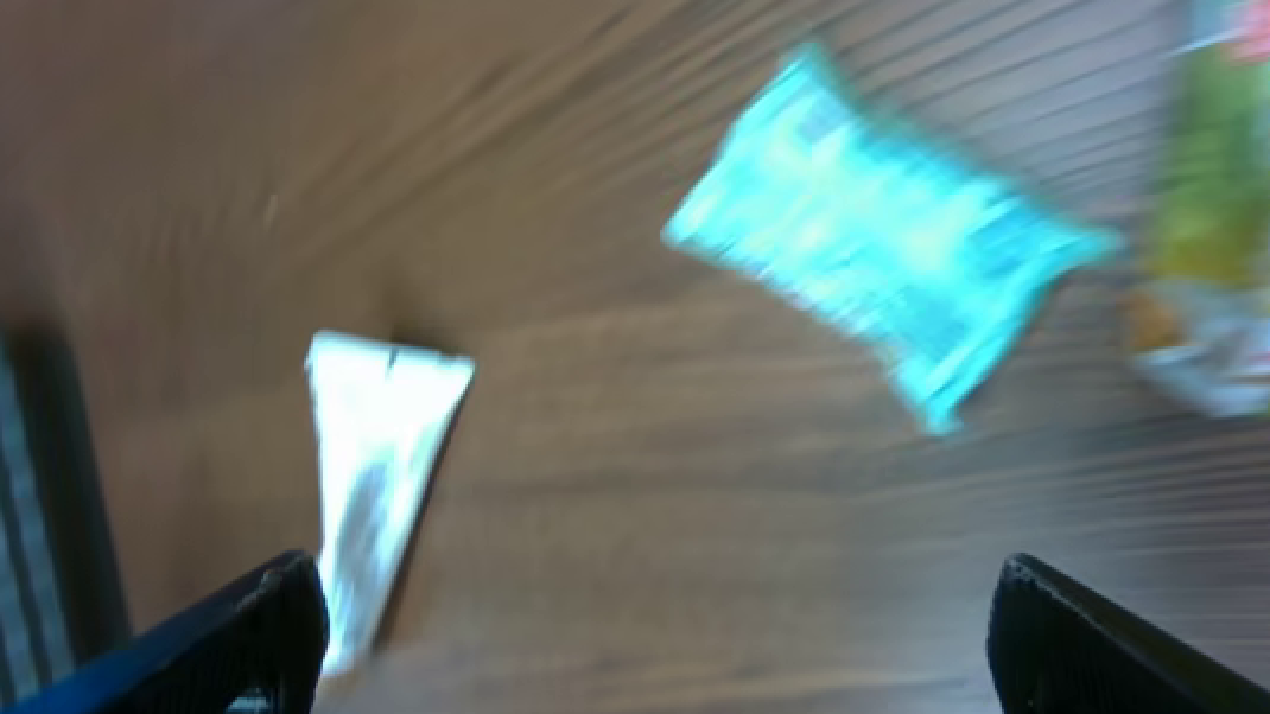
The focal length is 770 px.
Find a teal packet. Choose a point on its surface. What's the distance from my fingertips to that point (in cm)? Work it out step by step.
Where the fingertips would meet: pixel (651, 597), depth ≈ 9.5 cm
Teal packet: pixel (836, 209), depth ≈ 25.6 cm
Forward = object depth - fingertip depth = 25.6 - 9.5 = 16.1 cm
Right of the fingertips ≈ 6.1 cm
Down from the fingertips ≈ -7.0 cm
Straight-line distance = √(forward² + right² + down²) = √(16.1² + 6.1² + (-7.0)²) = 18.6 cm
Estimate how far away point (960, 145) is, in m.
0.259
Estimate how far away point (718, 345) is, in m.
0.314
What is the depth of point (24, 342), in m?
0.581
